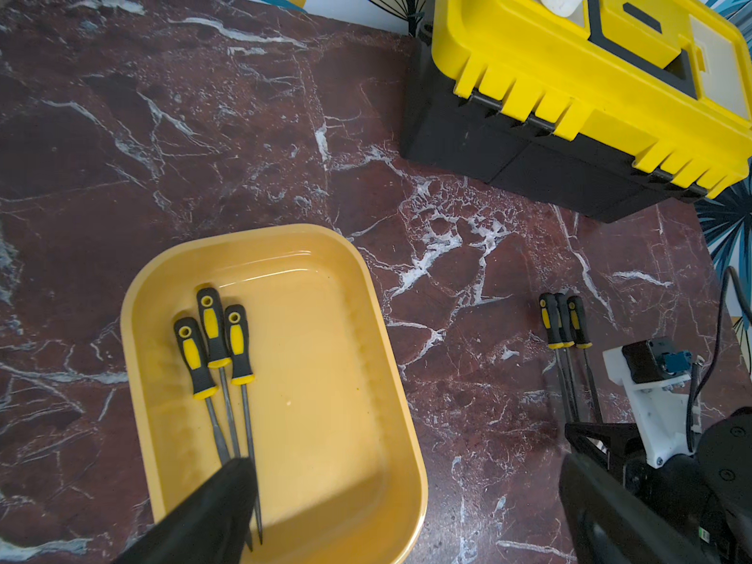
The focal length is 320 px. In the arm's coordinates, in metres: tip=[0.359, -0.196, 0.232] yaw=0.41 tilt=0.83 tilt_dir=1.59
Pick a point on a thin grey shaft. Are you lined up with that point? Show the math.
Thin grey shaft: pixel (227, 397)
Going straight down, the gripper lands at: (316, 415)
Error right in the picture: about -0.071 m
Error up in the picture: about 0.015 m
Picture right, in the arm's axes = (cos(yaw), sin(yaw)) = (cos(0.41), sin(0.41)) = (0.917, 0.399)
Picture up, in the arm's axes = (-sin(yaw), cos(yaw)) = (-0.399, 0.917)
Move = error right * picture right + error up * picture up = -0.071 * (0.917, 0.399) + 0.015 * (-0.399, 0.917) = (-0.071, -0.015) m
Goal = tip + move = (0.359, -0.196) + (-0.071, -0.015) = (0.288, -0.211) m
Distance to move = sqrt((-0.071)^2 + (-0.015)^2) = 0.073 m
Lined up (within 0.02 m)? 0.073 >= 0.02, so no
